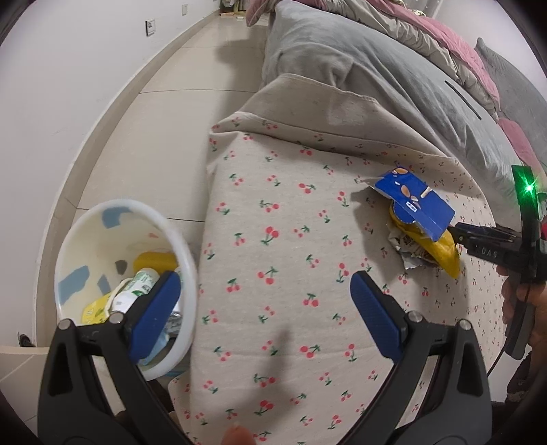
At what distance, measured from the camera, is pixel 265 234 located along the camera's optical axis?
183 millimetres

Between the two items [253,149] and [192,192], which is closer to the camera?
[253,149]

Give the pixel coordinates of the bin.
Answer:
(81, 239)

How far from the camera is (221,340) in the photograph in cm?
14.1

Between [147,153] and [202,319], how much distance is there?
1.981 feet

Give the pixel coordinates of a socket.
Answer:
[150,25]

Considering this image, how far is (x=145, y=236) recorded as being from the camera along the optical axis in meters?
0.252

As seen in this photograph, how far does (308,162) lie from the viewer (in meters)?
0.220

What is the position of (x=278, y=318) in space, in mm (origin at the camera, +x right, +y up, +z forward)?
(11, -83, 155)

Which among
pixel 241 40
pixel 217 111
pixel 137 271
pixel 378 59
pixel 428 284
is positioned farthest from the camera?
pixel 241 40

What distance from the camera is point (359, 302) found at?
95 mm

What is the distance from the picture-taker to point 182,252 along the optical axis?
6.49 inches

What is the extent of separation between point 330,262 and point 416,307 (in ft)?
0.406

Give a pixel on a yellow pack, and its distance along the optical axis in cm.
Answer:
(156, 259), 26.7 cm

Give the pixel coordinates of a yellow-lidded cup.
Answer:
(93, 309)

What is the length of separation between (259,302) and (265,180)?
11.5 centimetres

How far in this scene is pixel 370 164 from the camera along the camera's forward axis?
0.783 feet

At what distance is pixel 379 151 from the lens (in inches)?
8.73

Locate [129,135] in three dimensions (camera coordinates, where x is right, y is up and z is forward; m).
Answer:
(-0.482, 0.285, 0.593)

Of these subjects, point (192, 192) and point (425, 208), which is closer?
point (425, 208)

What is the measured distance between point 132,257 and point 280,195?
0.252 meters
